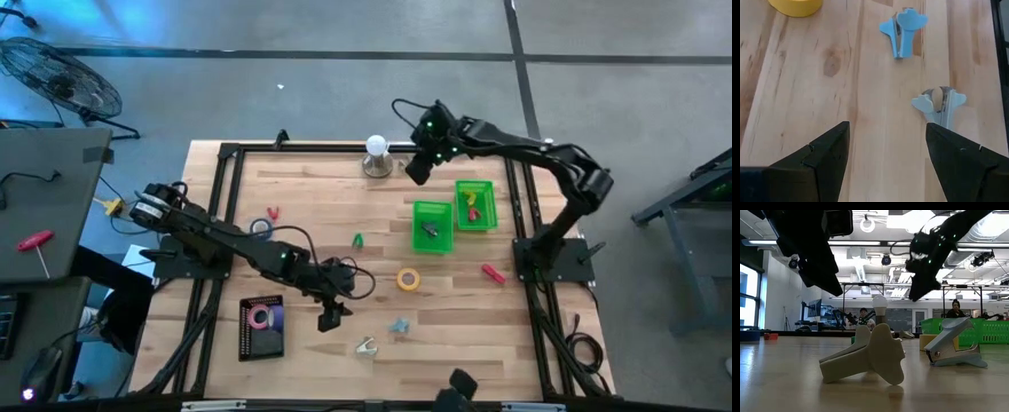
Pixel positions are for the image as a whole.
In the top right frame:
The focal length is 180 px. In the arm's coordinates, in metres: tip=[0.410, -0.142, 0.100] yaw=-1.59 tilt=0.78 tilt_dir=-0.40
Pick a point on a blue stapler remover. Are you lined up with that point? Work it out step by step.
Blue stapler remover: at (902, 32)
Where the gripper would land if lowered straight down: (852, 149)
Offset right in the picture ≈ 0.040 m
Offset up in the picture ≈ 0.123 m
Picture right, in the arm's axes = (cos(yaw), sin(yaw)) = (cos(-1.59), sin(-1.59)) = (-0.019, -1.000)
Picture up, in the arm's axes = (-sin(yaw), cos(yaw)) = (1.000, -0.019)
Move = offset right × picture right + offset up × picture up = 0.040 × (-0.019, -1.000) + 0.123 × (1.000, -0.019) = (0.122, -0.042) m
Goal = tip + move = (0.410, -0.142) + (0.122, -0.042) = (0.532, -0.184) m
Length of the move = √(0.122² + (-0.042)²) = 0.129 m
Lined up (within 0.02 m)? 0.129 ≥ 0.02, so no
